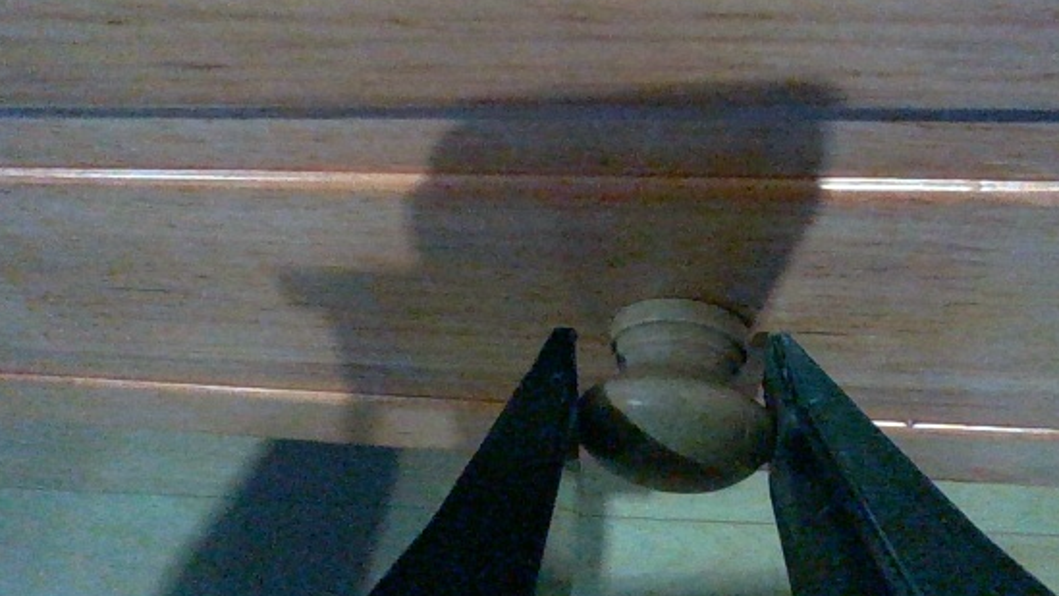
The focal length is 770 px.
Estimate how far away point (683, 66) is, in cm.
6.7
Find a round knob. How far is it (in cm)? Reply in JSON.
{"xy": [676, 429], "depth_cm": 8.8}
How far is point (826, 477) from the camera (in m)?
0.076
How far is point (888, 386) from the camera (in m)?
0.118
